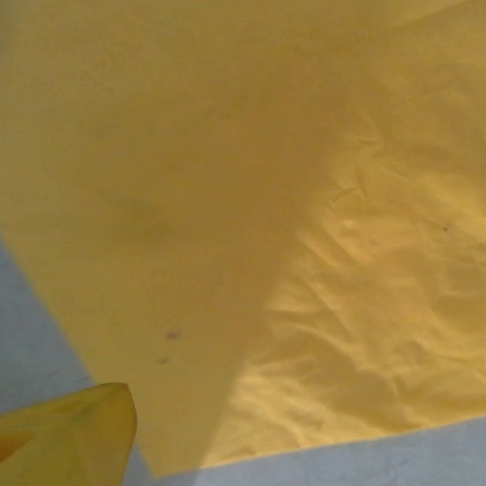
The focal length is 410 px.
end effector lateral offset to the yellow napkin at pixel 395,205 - Right by 23 mm.
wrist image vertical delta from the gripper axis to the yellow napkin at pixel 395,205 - Up by 33 mm.
